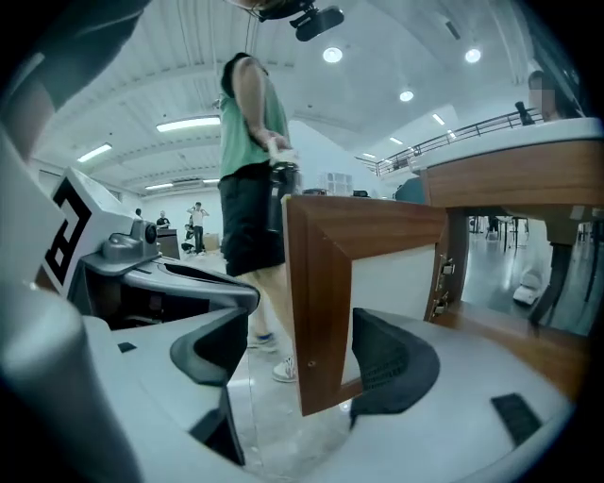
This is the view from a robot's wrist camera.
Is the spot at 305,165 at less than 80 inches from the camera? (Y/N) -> N.
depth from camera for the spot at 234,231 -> 14.8 inches.
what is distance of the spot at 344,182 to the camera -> 158.6 inches.
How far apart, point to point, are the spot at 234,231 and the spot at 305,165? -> 143.0 inches.
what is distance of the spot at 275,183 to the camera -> 14.7 inches.
